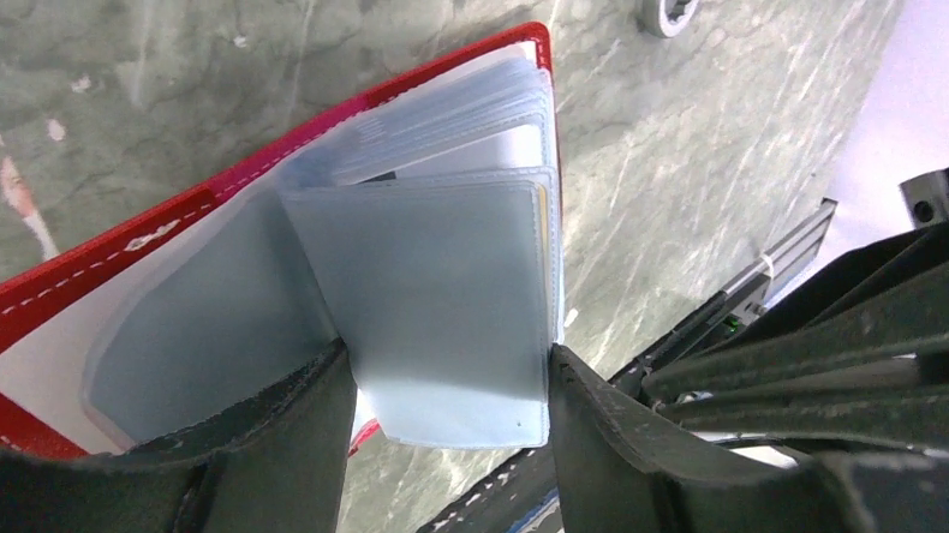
the red cover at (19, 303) lateral side vs the fingertips:
Left
depth to the red cover:
3.7 inches
the card holder at (423, 249) depth value:
4.4 inches
